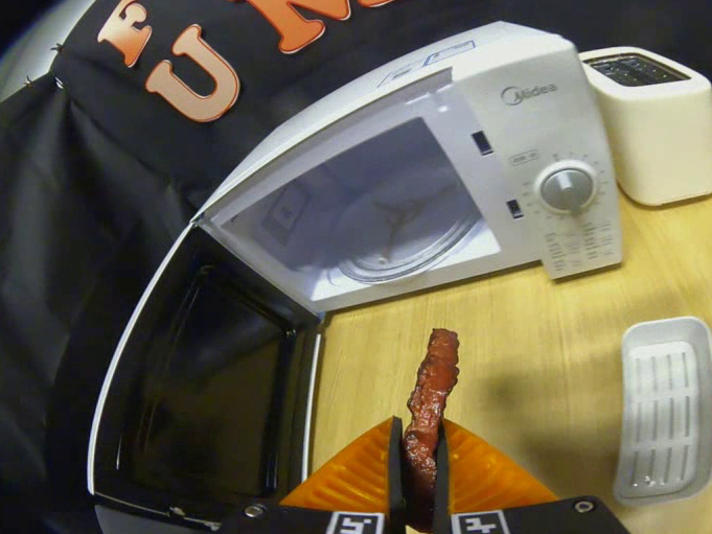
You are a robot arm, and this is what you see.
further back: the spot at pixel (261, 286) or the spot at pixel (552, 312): The spot at pixel (261, 286)
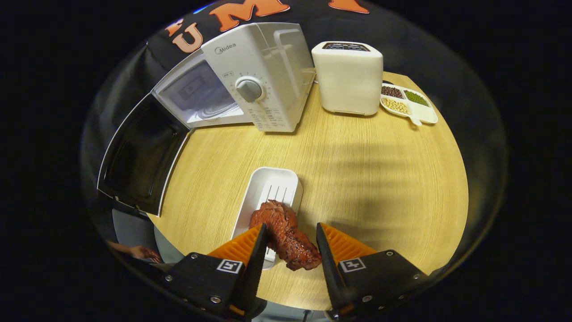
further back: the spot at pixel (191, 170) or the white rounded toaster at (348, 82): The spot at pixel (191, 170)
